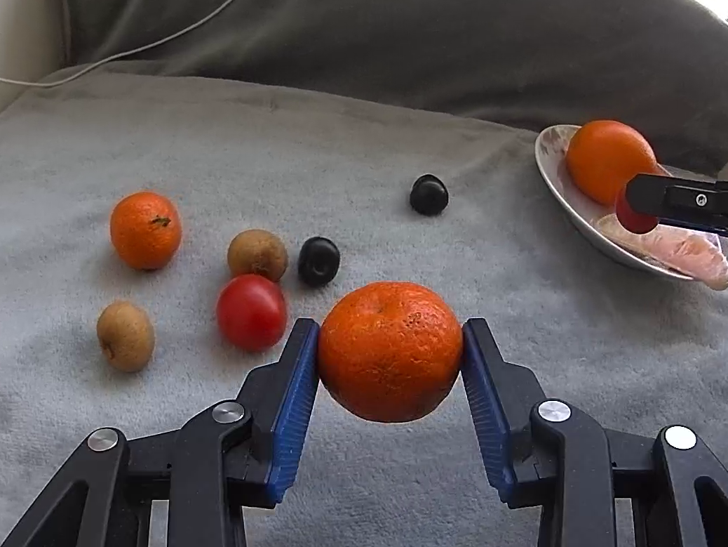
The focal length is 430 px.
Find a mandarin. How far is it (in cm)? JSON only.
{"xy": [390, 351], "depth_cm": 9.9}
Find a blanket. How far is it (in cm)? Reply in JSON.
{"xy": [48, 420], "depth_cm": 11.4}
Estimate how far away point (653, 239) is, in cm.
26.5
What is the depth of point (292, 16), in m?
0.326
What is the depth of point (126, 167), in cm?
22.7
